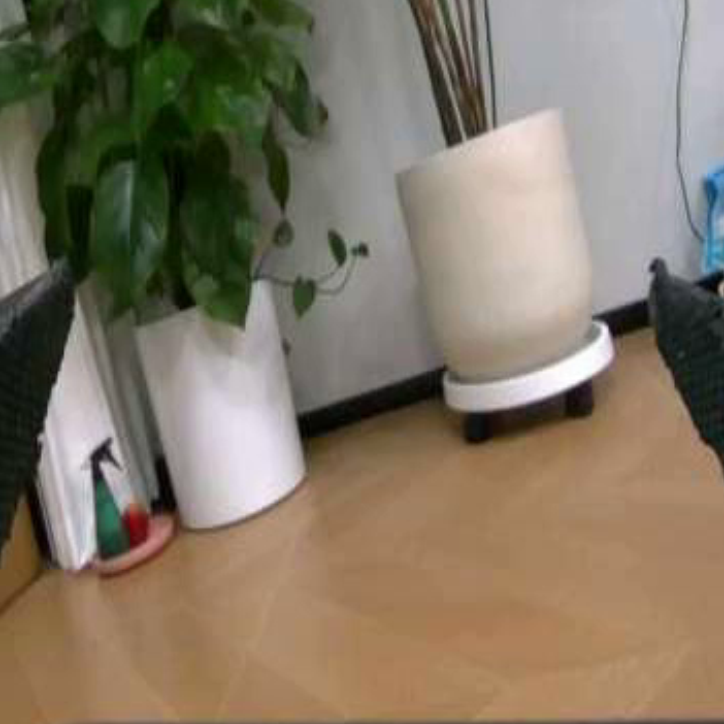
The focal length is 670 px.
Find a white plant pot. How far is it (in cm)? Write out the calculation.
Location: (219, 384)
Edge pixels: (157, 423), (290, 392)
Apparent span = √((290 - 157)² + (423 - 392)²) = 137 px
Actual span ≈ 34.4 cm
Depth = focal length · actual span / apparent span = 670 · 34.4 / 137 = 168.2 cm
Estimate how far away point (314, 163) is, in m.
2.081
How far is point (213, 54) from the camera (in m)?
1.570
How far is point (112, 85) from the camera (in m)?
1.650
